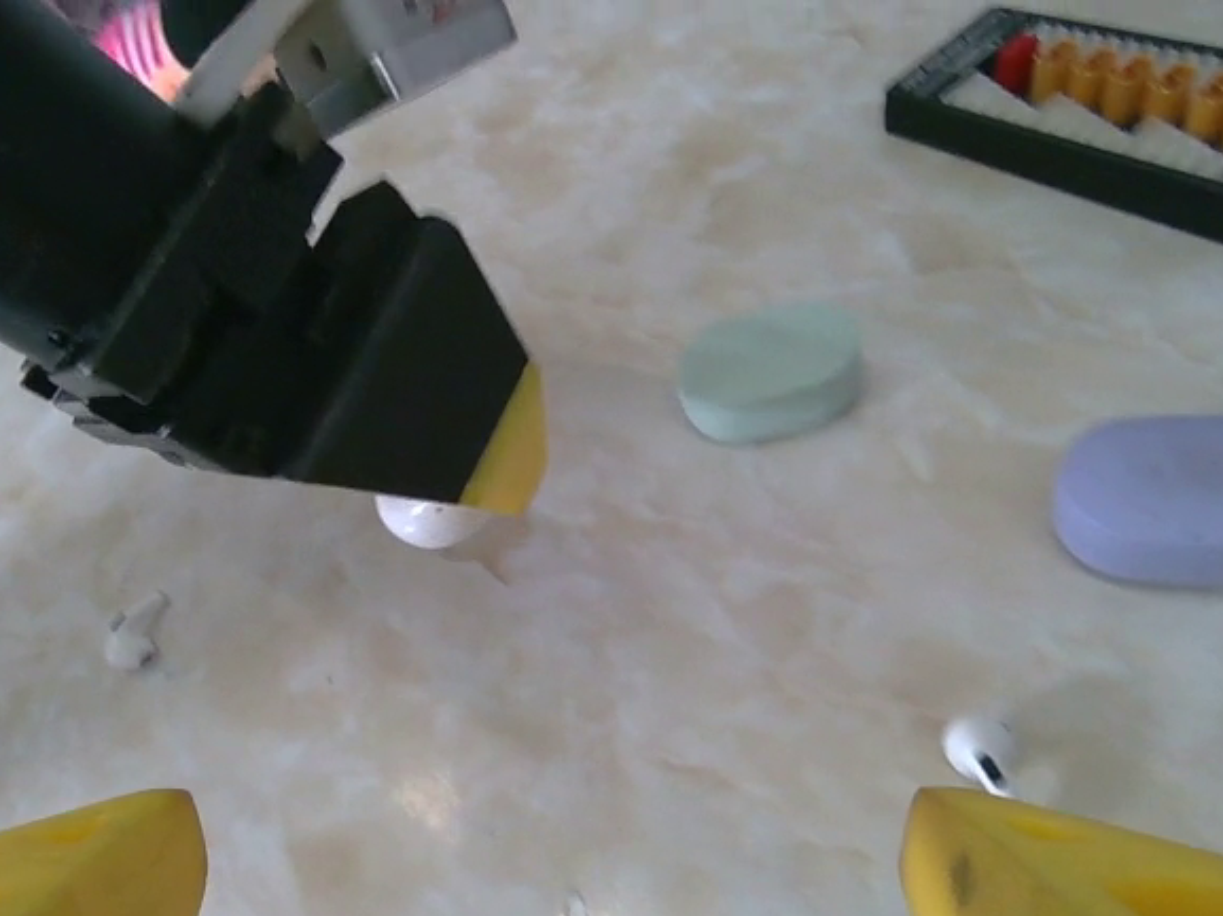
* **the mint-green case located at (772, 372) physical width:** 2 inches
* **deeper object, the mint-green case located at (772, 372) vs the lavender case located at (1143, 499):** the mint-green case
